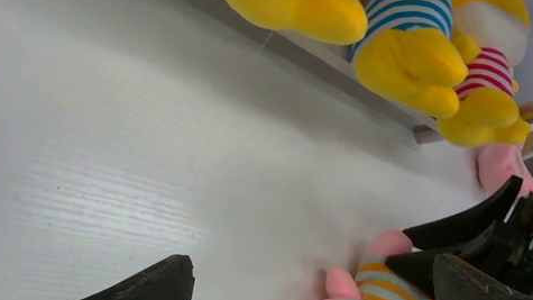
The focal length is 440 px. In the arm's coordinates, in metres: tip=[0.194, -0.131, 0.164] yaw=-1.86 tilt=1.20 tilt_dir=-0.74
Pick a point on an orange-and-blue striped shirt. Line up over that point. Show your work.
Orange-and-blue striped shirt: at (387, 292)
Spot straight below the gripper: (110, 264)
Error right in the image ≈ 0.216 m
Error up in the image ≈ -0.027 m
Image right, in the arm's axes = (cos(yaw), sin(yaw)) = (cos(-1.86), sin(-1.86)) = (-0.285, -0.958)
Image up, in the arm's axes = (-sin(yaw), cos(yaw)) = (0.958, -0.285)
Move = error right * image right + error up * image up = 0.216 * (-0.285, -0.958) + (-0.027) * (0.958, -0.285) = (-0.087, -0.199) m
Target = tip + move = (0.194, -0.131) + (-0.087, -0.199) = (0.107, -0.330) m
Distance to move = sqrt((-0.087)^2 + (-0.199)^2) = 0.217 m
Already lined up (within 0.02 m)? 0.217 >= 0.02, so no
